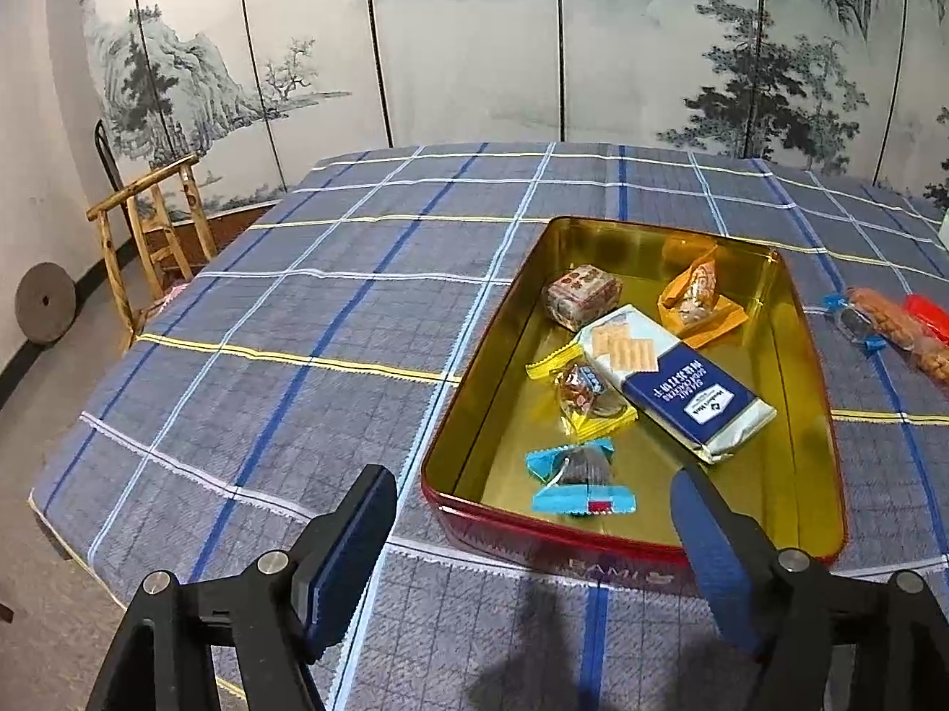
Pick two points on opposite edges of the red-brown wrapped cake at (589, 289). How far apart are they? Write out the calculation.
Actual span ~ 5.3 cm
Edges: (552, 319), (611, 273)
Span in pixels = sqrt((611 - 552)**2 + (319 - 273)**2) = 75 px
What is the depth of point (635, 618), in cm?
16.3
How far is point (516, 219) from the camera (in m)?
0.43
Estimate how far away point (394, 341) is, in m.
0.30
